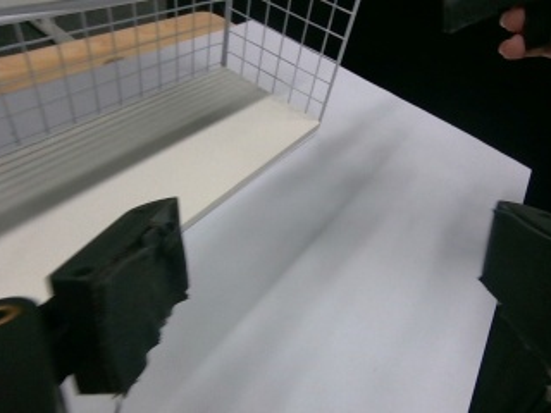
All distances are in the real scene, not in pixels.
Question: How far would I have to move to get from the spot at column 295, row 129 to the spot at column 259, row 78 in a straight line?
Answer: roughly 13.3 cm

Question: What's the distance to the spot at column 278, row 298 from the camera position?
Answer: The depth is 28.9 cm.

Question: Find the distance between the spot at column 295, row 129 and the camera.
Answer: The depth is 42.3 cm.

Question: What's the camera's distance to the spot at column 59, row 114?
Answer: 37.5 cm or so.

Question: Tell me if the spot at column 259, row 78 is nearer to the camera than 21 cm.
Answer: Nope.

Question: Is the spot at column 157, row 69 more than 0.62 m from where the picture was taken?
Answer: Nope.

